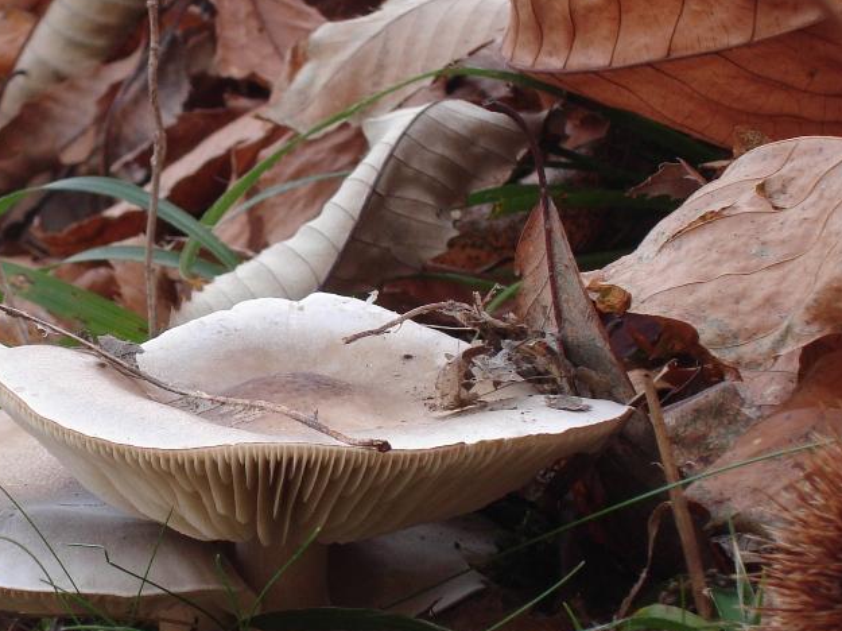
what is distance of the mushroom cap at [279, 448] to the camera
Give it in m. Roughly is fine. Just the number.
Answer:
0.27
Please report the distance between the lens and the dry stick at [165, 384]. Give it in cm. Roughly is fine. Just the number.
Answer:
30
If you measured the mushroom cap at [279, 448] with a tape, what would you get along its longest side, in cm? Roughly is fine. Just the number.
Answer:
8
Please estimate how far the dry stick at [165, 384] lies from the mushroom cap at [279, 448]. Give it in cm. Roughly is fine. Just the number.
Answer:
4
